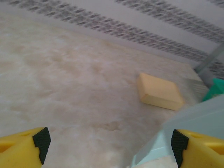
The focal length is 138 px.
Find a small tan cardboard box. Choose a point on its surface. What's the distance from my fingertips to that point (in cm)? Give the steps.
Where the fingertips would meet: at (110, 135), depth ≈ 9.4 cm
Small tan cardboard box: at (159, 92), depth ≈ 45.8 cm
Ahead = object depth - fingertip depth = 45.8 - 9.4 = 36.4 cm
Right of the fingertips ≈ 16.5 cm
Down from the fingertips ≈ -1.0 cm
Distance = √(ahead² + right² + down²) = √(36.4² + 16.5² + (-1.0)²) = 40.0 cm
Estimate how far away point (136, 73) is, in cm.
55.4
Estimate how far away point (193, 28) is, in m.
0.656
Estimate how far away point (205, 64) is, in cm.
82.0
